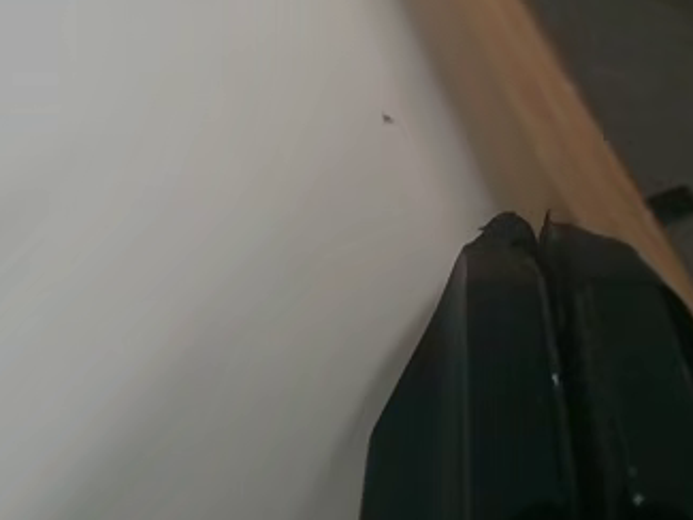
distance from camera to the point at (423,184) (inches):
5.1
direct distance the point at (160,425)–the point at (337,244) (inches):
1.3
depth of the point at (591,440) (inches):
2.4
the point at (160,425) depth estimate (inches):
4.4
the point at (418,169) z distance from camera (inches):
5.1
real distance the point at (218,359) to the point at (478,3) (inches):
2.3
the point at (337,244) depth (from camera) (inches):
4.9
